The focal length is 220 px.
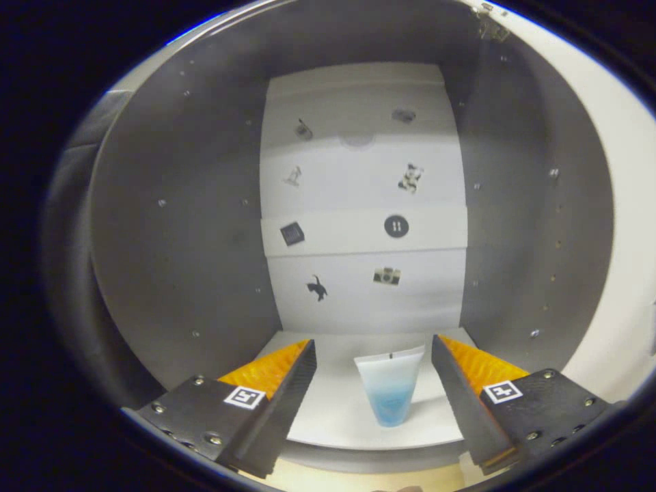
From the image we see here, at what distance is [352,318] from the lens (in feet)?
1.253

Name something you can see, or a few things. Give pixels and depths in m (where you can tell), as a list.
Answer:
- door (636, 225)
- tube (389, 387): 0.140 m
- open cabinet (185, 260): 0.222 m

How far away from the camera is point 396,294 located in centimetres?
36.0

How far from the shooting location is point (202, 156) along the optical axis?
24.2 cm

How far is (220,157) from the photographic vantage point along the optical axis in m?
0.280

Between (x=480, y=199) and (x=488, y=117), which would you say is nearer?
(x=488, y=117)

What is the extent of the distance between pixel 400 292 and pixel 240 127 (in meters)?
0.431

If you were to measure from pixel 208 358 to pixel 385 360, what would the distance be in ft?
0.715

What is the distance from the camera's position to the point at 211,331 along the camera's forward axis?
238 millimetres

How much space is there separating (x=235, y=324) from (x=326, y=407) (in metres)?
0.178

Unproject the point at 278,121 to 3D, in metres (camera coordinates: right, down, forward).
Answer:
(-0.112, -0.277, 0.373)

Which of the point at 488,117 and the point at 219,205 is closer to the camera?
the point at 488,117

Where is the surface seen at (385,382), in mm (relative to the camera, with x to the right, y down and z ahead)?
(39, 121, 139)

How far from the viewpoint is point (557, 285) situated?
10.5 cm

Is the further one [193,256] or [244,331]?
[244,331]

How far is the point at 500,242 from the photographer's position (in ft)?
0.689

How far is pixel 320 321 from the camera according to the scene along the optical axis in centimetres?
39.7

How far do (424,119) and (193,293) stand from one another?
462mm
